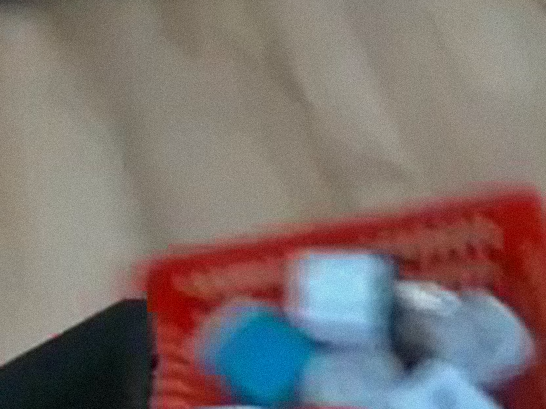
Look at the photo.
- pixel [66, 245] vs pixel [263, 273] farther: pixel [66, 245]
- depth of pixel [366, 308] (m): 0.273
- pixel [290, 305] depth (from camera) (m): 0.315
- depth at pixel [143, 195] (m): 0.394
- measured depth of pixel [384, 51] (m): 0.411
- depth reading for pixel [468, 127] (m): 0.379
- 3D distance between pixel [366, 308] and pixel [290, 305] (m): 0.048
